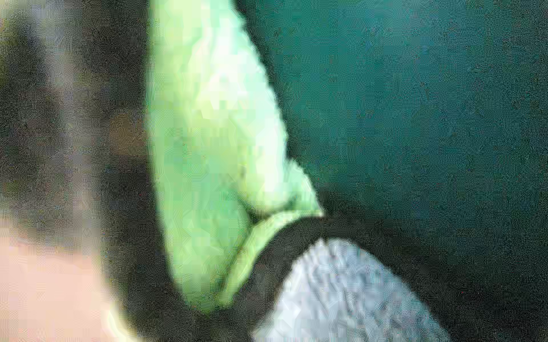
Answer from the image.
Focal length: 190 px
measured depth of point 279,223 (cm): 7.0
